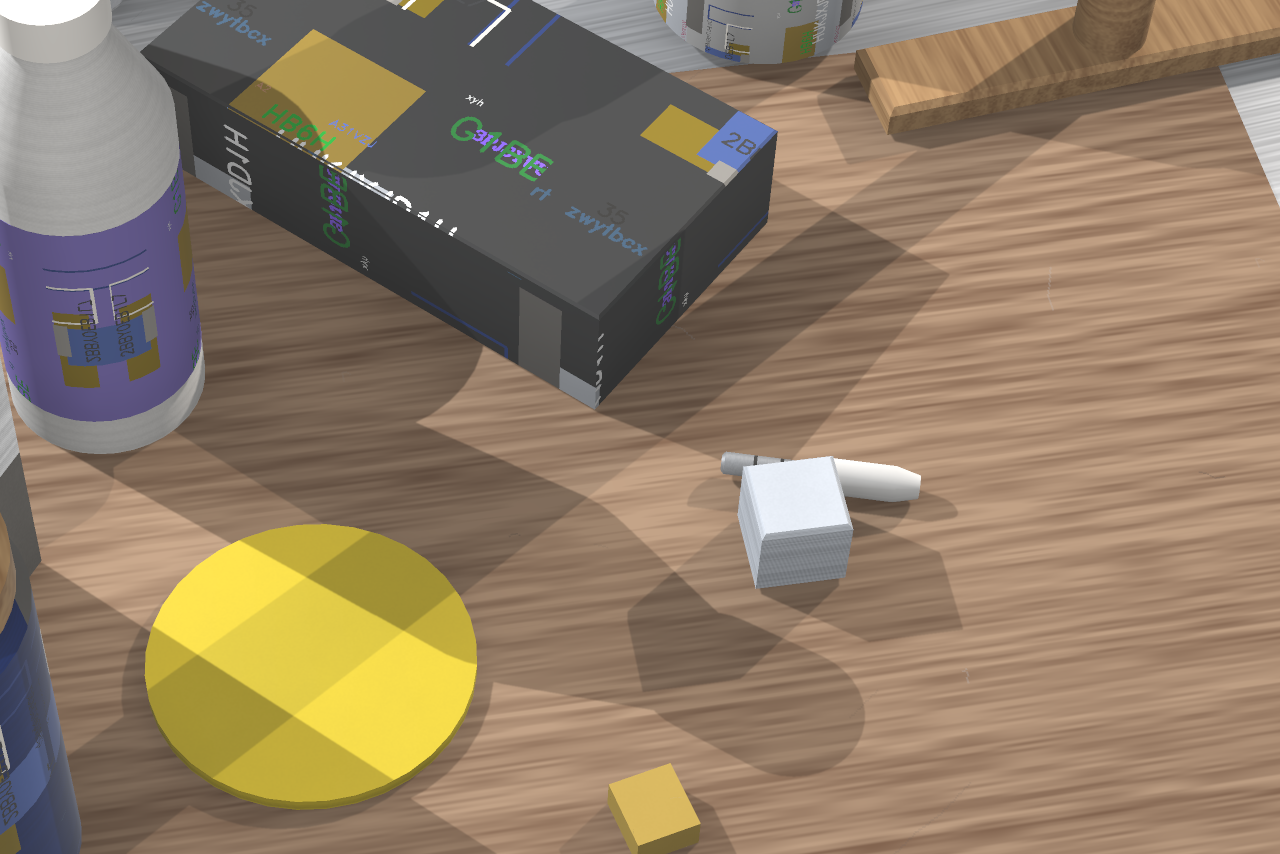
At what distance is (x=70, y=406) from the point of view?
2.685ft

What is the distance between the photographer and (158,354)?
81.2 cm

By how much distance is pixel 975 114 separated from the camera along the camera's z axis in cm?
92.6

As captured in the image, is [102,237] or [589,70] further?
[589,70]

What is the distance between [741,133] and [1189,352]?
14.7cm

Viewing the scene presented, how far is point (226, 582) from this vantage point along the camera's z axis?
0.805 meters

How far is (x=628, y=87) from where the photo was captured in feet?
2.865

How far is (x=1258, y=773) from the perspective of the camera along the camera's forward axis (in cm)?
78.7

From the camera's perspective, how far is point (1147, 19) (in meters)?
0.924

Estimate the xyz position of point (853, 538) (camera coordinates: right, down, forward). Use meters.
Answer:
(0.060, 0.031, 0.828)

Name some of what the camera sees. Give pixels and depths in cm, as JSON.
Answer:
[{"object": "block", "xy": [654, 812], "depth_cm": 76.1}, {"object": "coaster", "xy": [311, 666], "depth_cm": 79.0}]

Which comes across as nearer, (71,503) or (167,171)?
(167,171)

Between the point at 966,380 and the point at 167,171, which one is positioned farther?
the point at 966,380

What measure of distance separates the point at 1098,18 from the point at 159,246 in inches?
12.33

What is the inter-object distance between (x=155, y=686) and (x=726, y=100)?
27.3cm

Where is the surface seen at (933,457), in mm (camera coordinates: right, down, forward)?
(84, 9, 847)

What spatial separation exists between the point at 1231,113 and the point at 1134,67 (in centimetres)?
3.4

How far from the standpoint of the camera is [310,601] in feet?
2.633
